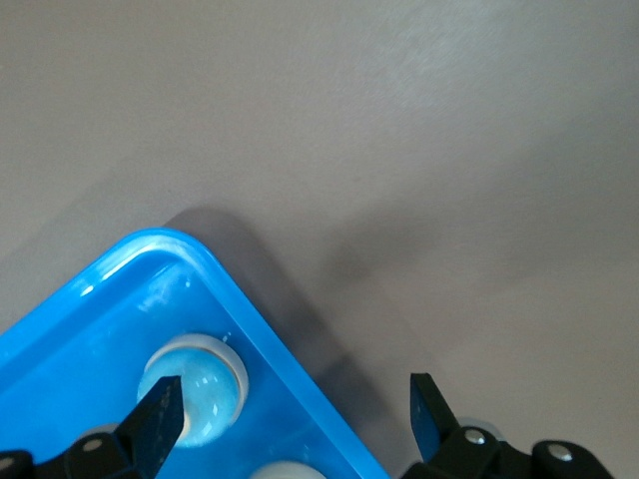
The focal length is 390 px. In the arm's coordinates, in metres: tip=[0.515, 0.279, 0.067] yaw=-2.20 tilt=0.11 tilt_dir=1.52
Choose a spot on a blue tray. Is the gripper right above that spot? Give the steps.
Blue tray: pixel (74, 358)
Where the gripper would land: (314, 318)
Offset right in the image: about -0.153 m
Offset up in the image: about -0.028 m
Image right, in the arm's axes = (cos(yaw), sin(yaw)) = (cos(-2.20), sin(-2.20)) = (-0.589, -0.808)
Image up, in the arm's axes = (-sin(yaw), cos(yaw)) = (0.808, -0.589)
Move = offset right * image right + offset up * image up = -0.153 * (-0.589, -0.808) + (-0.028) * (0.808, -0.589) = (0.067, 0.140) m
New position = tip + move = (0.515, 0.279) + (0.067, 0.140) = (0.582, 0.419) m
Length of the move = sqrt(0.067^2 + 0.140^2) = 0.155 m
Lined up (within 0.02 m)? 0.155 >= 0.02, so no
